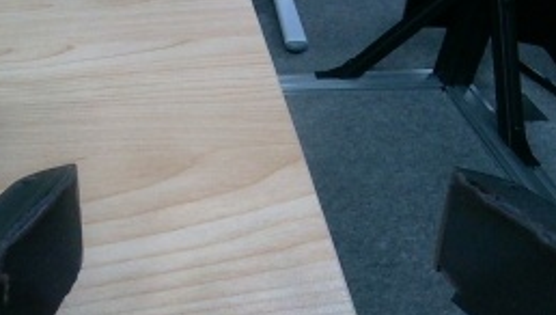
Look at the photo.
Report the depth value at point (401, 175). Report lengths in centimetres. 110.9 centimetres
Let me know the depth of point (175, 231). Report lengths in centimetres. 15.8 centimetres
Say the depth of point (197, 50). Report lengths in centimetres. 25.3 centimetres
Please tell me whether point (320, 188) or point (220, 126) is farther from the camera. point (320, 188)
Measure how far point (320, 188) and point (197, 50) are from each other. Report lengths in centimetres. 82.1 centimetres
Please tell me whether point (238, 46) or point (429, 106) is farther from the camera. point (429, 106)
